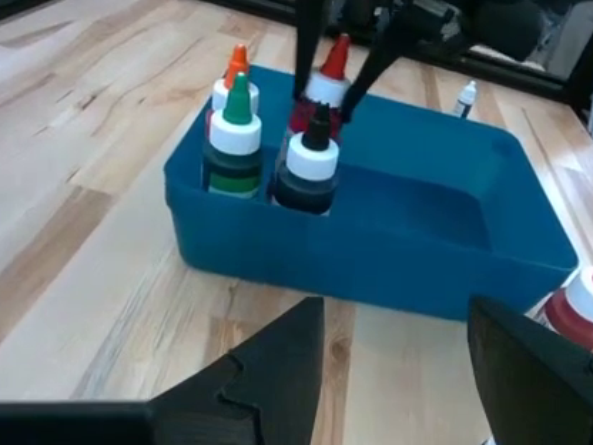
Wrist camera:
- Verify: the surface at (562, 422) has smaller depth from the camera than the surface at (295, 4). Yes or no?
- yes
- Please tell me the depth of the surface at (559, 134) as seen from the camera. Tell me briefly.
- Looks like 59.5 cm.
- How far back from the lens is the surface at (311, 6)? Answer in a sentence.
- The depth is 25.4 cm.
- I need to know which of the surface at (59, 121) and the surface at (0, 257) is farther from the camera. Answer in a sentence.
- That's the surface at (59, 121).
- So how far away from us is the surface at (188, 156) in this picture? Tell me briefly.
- Estimated at 29.0 cm.
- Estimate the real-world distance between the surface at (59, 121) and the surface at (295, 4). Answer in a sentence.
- It's about 24.3 cm.
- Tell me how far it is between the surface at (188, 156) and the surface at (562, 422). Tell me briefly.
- Somewhere around 26.0 cm.
